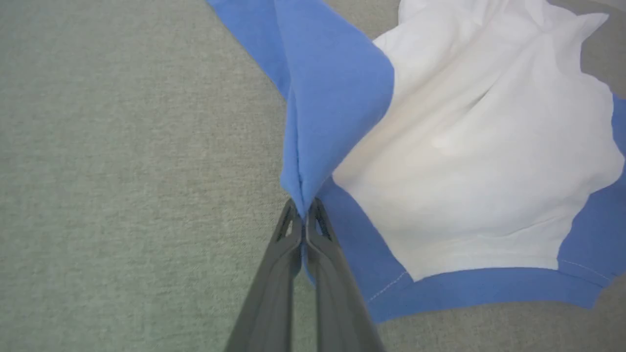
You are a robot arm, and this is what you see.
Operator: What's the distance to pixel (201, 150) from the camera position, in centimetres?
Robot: It's about 14.4 centimetres away.
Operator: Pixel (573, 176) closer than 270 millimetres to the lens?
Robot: Yes
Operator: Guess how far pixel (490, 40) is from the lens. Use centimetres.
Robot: 20.1 centimetres.
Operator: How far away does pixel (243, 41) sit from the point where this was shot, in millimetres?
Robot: The depth is 186 millimetres.
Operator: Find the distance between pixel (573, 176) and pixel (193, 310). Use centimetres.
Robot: approx 25.6 centimetres
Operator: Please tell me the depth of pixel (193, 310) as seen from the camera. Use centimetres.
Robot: 11.7 centimetres from the camera.
